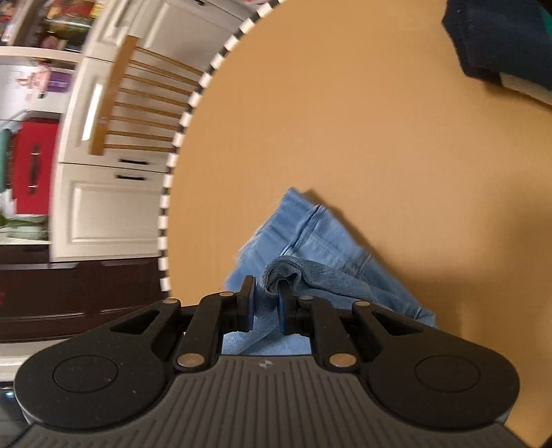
Q: From the camera's viewpoint, is the point at <325, 314> closer in than the point at <468, 240>? True or false?
A: True
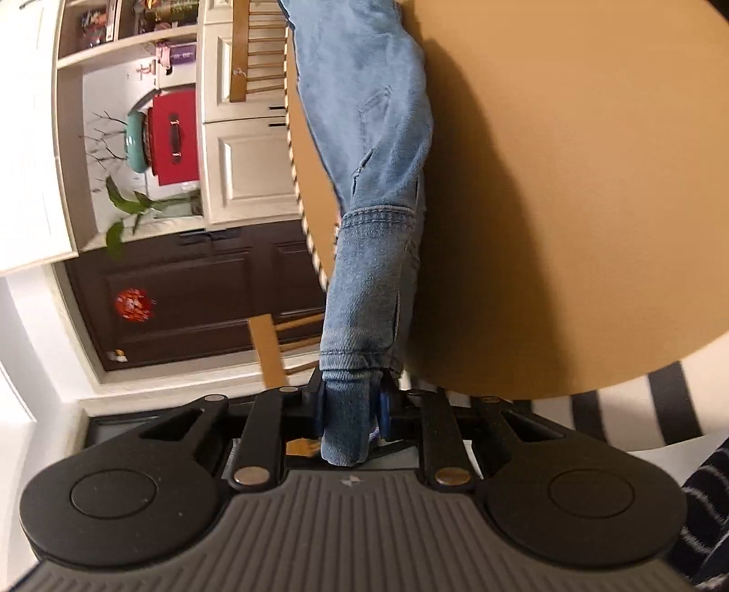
Q: From the camera's viewpoint, is the point at <214, 226> closer in than the point at <572, 309>? True or false?
A: False
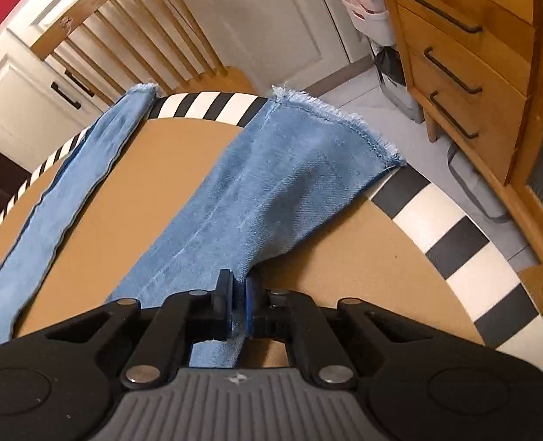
Q: From the camera's viewpoint, is the point at <321, 13> closer in than the point at <322, 333>? True or false?
A: False
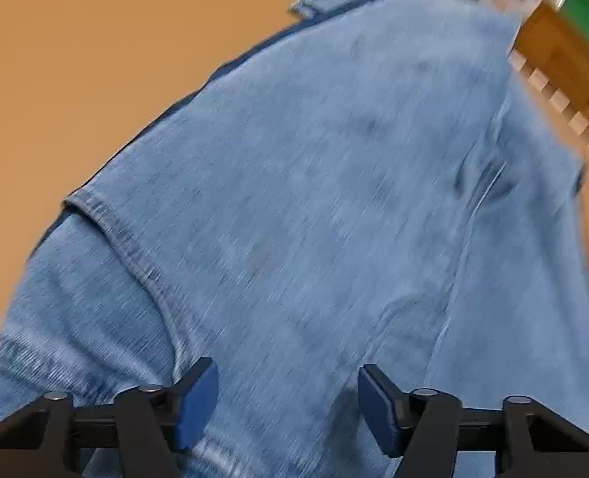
Q: From the camera's viewpoint, is the point at <125, 321> closer in than the point at <149, 402>? True or false?
A: False
